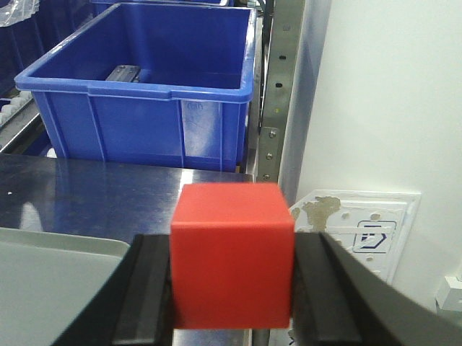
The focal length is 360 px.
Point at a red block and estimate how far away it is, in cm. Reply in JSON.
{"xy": [232, 238], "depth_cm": 9.8}
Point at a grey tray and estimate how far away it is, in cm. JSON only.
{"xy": [52, 273], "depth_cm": 38.0}
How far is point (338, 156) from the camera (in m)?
0.80
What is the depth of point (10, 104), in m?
0.81
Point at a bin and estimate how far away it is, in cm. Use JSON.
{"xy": [180, 118], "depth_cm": 54.4}
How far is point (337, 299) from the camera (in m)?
0.09
